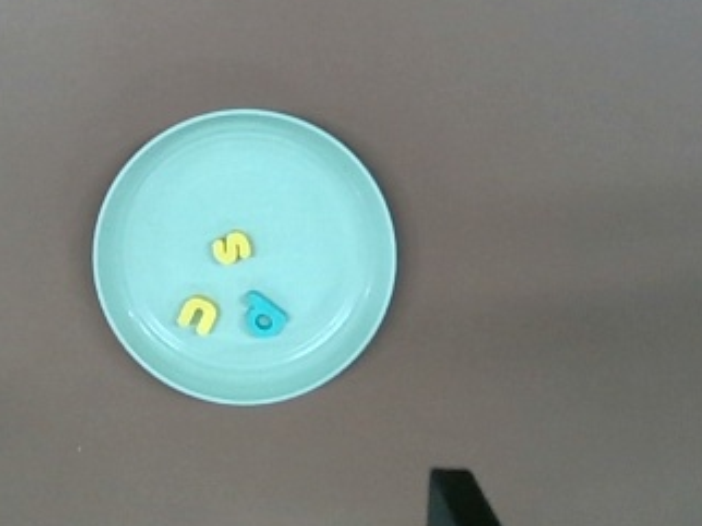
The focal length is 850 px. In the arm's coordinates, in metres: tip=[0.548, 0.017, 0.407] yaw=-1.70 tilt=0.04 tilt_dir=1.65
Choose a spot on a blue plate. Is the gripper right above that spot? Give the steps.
Blue plate: pixel (269, 177)
Where the gripper would land: (243, 194)
Offset right in the image ≈ 0.018 m
Offset up in the image ≈ 0.011 m
Image right, in the arm's axes = (cos(yaw), sin(yaw)) = (cos(-1.70), sin(-1.70)) = (-0.129, -0.992)
Image up, in the arm's axes = (-sin(yaw), cos(yaw)) = (0.992, -0.129)
Move = offset right * image right + offset up * image up = 0.018 * (-0.129, -0.992) + 0.011 * (0.992, -0.129) = (0.009, -0.019) m
New position = tip + move = (0.548, 0.017) + (0.009, -0.019) = (0.557, -0.002) m
Distance to move = sqrt(0.009^2 + (-0.019)^2) = 0.021 m
Lined up (within 0.02 m)? 0.021 >= 0.02, so no
